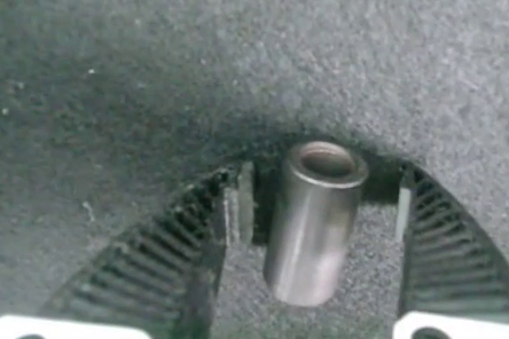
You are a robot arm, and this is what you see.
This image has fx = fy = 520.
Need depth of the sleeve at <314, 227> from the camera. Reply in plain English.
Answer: The sleeve at <314, 227> has a depth from the camera of 12.4 cm.
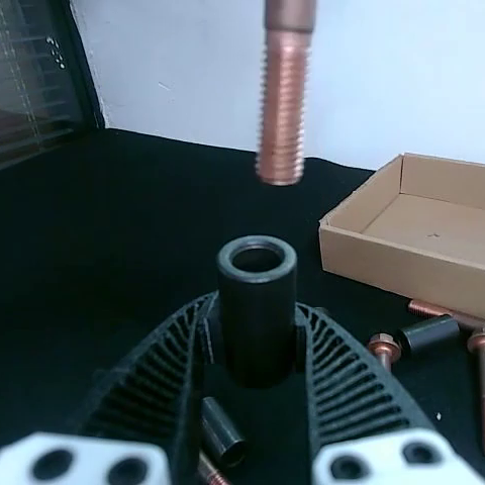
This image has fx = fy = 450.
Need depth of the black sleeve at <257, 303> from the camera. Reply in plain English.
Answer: The black sleeve at <257, 303> has a depth from the camera of 10.4 cm.
